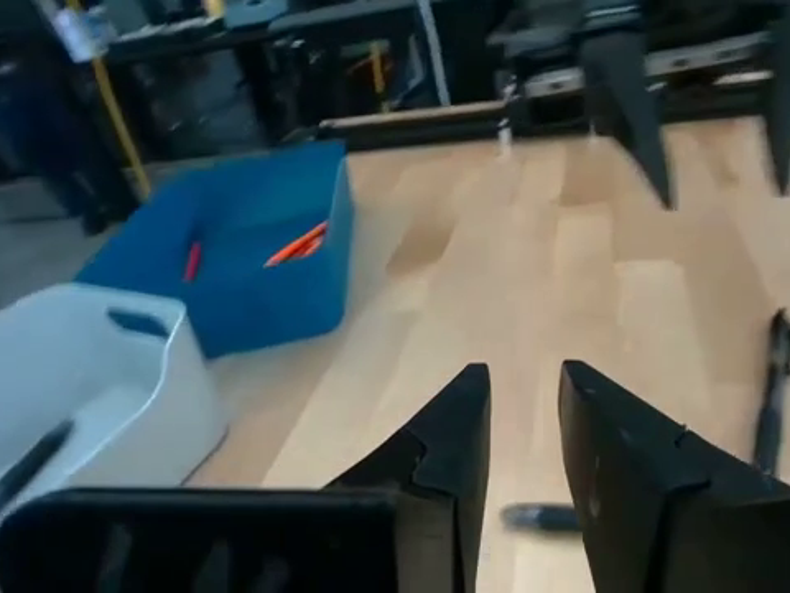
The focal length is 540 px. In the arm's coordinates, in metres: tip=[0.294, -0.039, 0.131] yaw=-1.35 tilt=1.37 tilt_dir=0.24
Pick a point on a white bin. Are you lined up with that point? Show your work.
White bin: at (86, 354)
Where the gripper would land if it went straight down: below the image
Gap right in the image ≈ -0.277 m
Gap up in the image ≈ 0.198 m
Image right, in the arm's axes = (cos(yaw), sin(yaw)) = (cos(-1.35), sin(-1.35)) = (0.219, -0.976)
Image up, in the arm's axes = (-sin(yaw), cos(yaw)) = (0.976, 0.219)
Move = gap right · image right + gap up · image up = -0.277 · (0.219, -0.976) + 0.198 · (0.976, 0.219) = (0.133, 0.314) m
Goal = tip + move = (0.294, -0.039) + (0.133, 0.314) = (0.427, 0.275) m
Length of the move = √(0.133² + 0.314²) = 0.341 m
Lined up (within 0.02 m)? 0.341 ≥ 0.02, so no
